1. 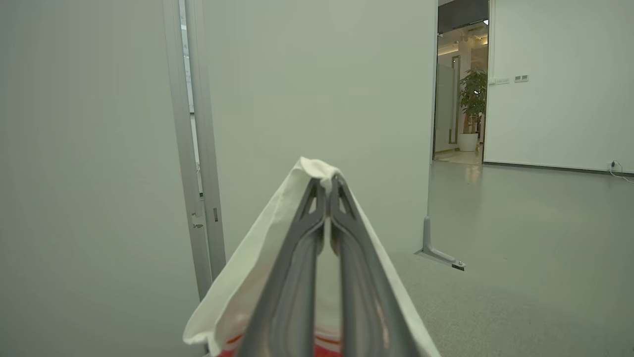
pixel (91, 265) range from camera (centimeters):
44.7
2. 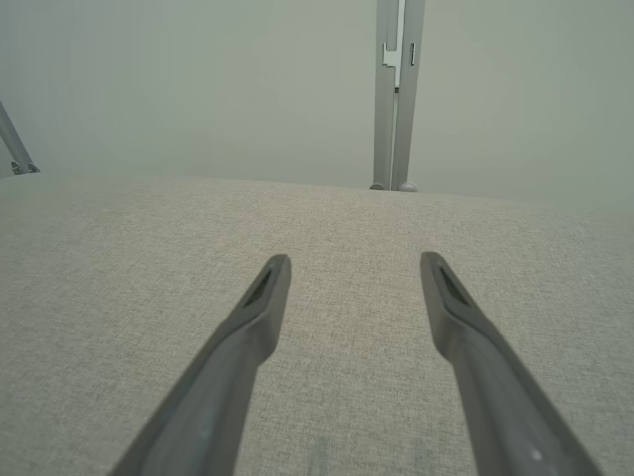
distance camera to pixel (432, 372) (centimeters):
18.5
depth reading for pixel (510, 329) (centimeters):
20.4
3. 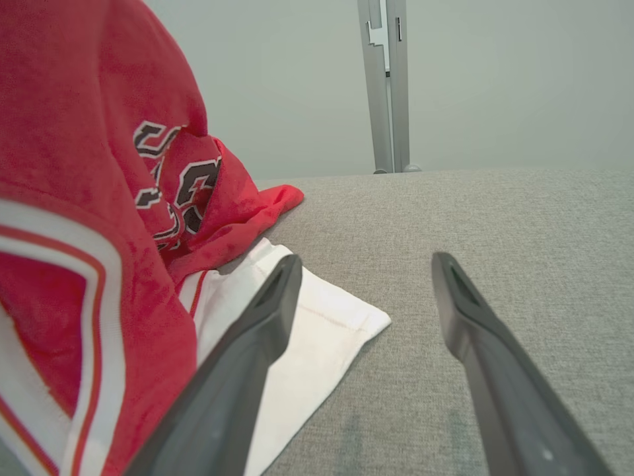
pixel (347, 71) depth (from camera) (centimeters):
58.5
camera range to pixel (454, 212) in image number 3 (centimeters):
27.4
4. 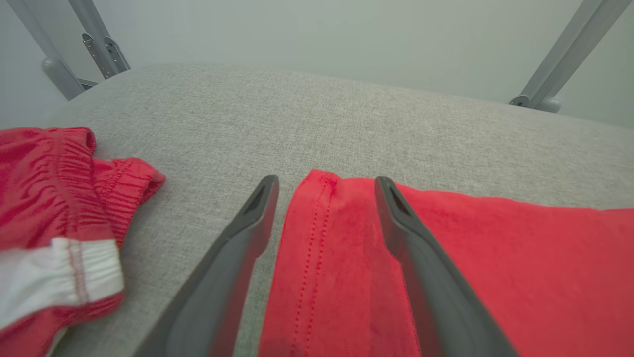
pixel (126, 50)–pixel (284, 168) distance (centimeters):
71.3
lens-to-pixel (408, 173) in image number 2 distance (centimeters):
67.8
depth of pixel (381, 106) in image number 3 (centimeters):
60.5
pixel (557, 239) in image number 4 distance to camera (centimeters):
12.1
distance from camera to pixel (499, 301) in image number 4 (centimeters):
10.3
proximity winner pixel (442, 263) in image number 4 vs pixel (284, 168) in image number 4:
pixel (442, 263) in image number 4
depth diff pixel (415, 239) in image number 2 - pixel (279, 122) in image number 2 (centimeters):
-39.2
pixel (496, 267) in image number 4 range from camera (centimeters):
11.2
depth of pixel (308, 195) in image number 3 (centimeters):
35.6
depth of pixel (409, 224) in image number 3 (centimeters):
27.1
